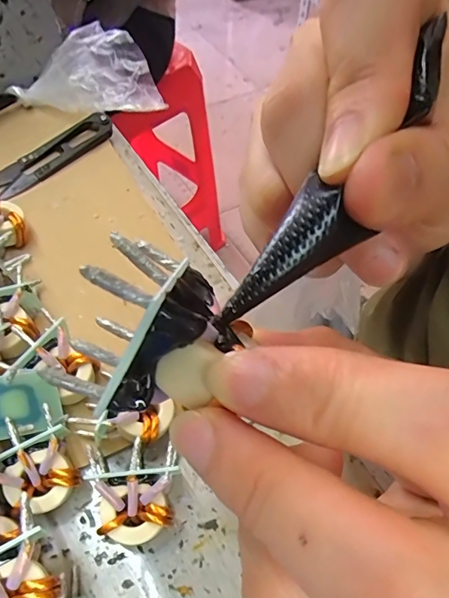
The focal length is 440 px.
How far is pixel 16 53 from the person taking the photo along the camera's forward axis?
14.44 inches

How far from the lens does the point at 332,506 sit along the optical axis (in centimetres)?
6.0

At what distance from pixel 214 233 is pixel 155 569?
1115mm

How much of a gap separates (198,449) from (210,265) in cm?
20.8

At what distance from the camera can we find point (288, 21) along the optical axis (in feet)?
6.522

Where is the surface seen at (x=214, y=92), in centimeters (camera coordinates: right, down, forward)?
(-3.8, -76.8, 189.6)

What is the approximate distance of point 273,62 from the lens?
190.1cm

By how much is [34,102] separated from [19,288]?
7.56 inches

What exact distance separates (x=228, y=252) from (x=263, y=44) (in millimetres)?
1046

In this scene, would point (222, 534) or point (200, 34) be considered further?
point (200, 34)

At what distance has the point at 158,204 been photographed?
311mm

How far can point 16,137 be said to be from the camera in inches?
13.40

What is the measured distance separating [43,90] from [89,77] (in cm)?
3.7

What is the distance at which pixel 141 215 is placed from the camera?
0.299 metres

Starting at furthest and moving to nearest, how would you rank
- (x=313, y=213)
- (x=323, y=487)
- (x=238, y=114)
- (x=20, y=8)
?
(x=238, y=114), (x=20, y=8), (x=313, y=213), (x=323, y=487)

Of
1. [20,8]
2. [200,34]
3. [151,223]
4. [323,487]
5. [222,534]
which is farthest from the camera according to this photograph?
[200,34]

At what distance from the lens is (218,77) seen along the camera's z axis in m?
1.893

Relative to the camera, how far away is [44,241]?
0.284 m

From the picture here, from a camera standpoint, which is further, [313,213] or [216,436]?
[313,213]

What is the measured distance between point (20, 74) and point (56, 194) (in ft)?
0.427

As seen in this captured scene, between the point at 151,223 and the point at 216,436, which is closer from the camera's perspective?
the point at 216,436

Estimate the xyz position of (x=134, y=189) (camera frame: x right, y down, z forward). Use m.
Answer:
(-0.060, -0.069, 0.315)

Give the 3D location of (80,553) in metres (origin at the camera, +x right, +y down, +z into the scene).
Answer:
(-0.062, 0.109, 0.173)
